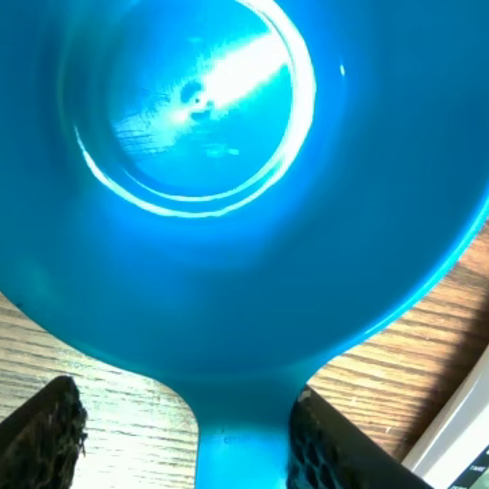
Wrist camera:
Input: Find the gripper displacement, left-right and up-down in the camera view, that aligns it with the blue scoop.
Output: 0.8cm right, 4.3cm up
Input: Would a 2cm advance of the TCP along its approach vector fall short of the blue scoop? True or false?
Output: true
